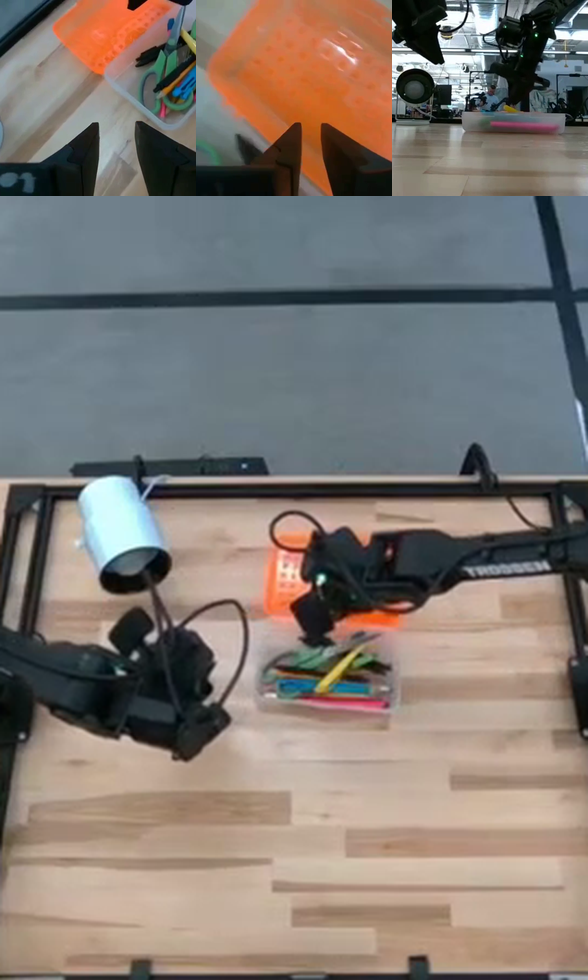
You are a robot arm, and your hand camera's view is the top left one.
How far from the tips of my gripper is the orange lid at 110,30 in centimetres? A rough figure will do. Digits only.

28

How far from the tips of my gripper is the school supplies at 188,60 in centimetres? A rough figure will do. Digits only.

19

